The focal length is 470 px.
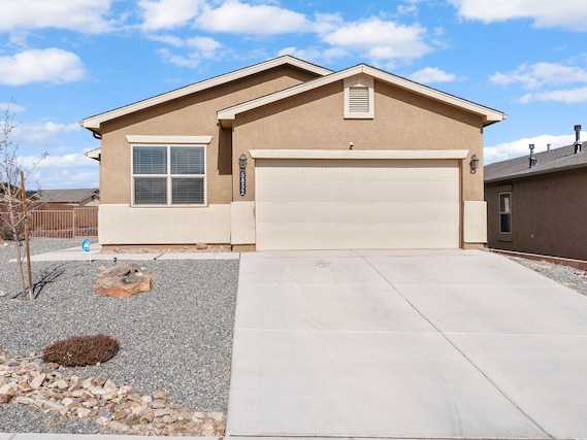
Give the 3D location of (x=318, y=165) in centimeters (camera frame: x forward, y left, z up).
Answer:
(1294, -68, 151)

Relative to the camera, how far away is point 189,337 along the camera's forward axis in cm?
661

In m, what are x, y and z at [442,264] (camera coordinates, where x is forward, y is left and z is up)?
(11.06, -3.47, -1.04)

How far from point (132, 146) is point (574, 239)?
46.7 feet

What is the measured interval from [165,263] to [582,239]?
42.4 feet

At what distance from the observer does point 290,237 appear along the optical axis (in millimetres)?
12870

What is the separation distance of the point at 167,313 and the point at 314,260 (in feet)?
15.1

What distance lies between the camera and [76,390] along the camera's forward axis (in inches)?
204

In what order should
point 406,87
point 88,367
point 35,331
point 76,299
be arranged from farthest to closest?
point 406,87 > point 76,299 > point 35,331 > point 88,367

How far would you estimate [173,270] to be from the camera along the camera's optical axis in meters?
10.3

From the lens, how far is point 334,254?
12191 mm

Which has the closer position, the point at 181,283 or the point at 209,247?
the point at 181,283

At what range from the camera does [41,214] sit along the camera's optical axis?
26.5m

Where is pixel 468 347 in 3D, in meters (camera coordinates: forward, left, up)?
(6.43, -2.38, -1.73)

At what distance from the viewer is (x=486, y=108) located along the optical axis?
12948 mm

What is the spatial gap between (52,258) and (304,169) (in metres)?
7.02

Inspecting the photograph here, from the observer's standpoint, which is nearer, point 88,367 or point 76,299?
point 88,367

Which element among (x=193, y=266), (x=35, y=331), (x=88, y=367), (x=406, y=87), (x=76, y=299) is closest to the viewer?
(x=88, y=367)

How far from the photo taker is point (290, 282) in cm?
935

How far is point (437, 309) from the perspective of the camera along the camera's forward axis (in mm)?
7961

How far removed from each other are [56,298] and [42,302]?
0.80 feet

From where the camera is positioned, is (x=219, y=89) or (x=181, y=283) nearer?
(x=181, y=283)

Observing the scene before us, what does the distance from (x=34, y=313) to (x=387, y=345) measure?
5553 mm
